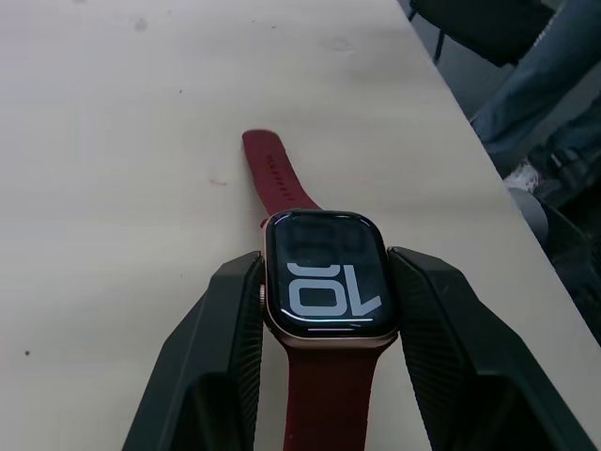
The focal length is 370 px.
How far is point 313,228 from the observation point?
0.101 metres

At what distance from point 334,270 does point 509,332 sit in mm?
41

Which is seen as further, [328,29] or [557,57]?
[557,57]

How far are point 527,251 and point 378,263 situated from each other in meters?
0.120

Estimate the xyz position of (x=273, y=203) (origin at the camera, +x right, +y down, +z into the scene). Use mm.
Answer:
(-8, -10, 145)

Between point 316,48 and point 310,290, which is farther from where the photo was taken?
point 316,48

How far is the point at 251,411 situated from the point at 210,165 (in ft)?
0.422

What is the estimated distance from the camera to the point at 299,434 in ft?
0.297

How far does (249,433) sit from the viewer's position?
0.069 metres

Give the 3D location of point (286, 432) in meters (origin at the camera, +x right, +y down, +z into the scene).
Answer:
(-0.002, 0.052, 0.093)

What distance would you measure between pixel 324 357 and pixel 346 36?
0.877 feet

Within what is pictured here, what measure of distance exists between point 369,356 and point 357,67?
0.224 meters

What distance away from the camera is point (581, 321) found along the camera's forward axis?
155mm

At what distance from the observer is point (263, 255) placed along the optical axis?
0.329 ft

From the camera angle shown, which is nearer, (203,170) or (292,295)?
(292,295)

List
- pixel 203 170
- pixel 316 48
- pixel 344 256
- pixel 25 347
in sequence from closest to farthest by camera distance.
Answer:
pixel 344 256 → pixel 25 347 → pixel 203 170 → pixel 316 48

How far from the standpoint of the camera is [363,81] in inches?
9.66

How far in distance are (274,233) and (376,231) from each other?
0.028m

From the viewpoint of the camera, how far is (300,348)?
8.2cm

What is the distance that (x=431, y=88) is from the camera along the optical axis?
0.252 meters

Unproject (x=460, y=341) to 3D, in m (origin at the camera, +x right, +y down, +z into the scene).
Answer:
(0.028, 0.019, 0.061)

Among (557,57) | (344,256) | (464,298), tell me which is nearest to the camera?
(464,298)

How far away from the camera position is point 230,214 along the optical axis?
0.531 ft
